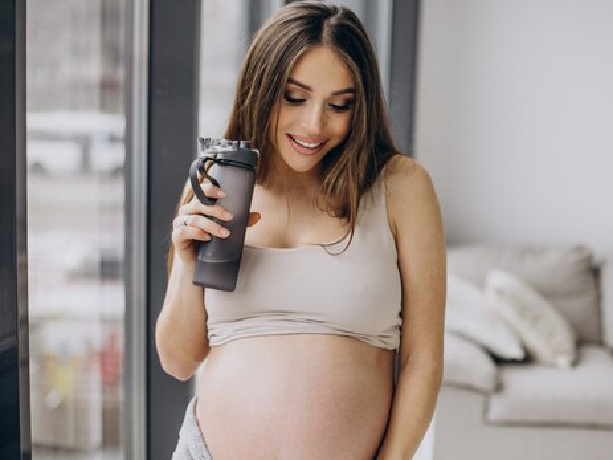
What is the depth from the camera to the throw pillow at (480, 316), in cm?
323.8
